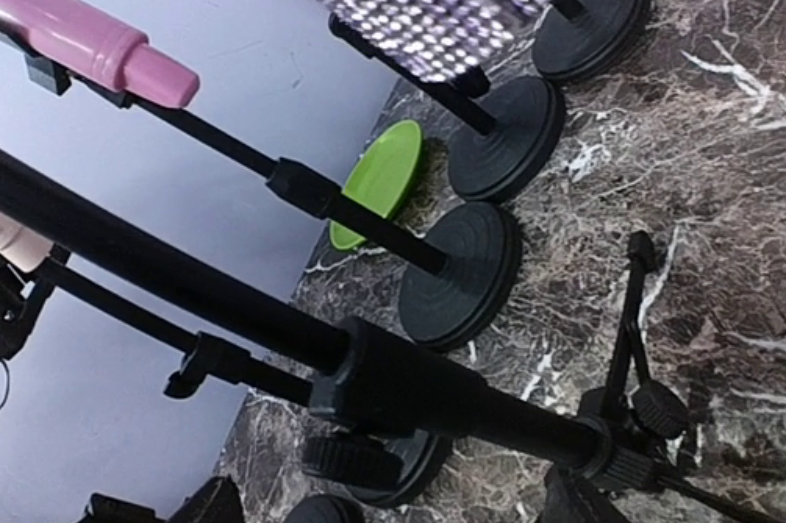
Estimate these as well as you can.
Query: Would swinging the camera left bring the mic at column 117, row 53 closer to the middle of the image?
Result: yes
Query: After a horizontal flip (left swapped with right), which half of the image would the mic be in, left or right?
Result: right
Query: To slide the stand at column 597, row 21 away from the centre of the photo, which side of it should I push, left or right?
Result: left
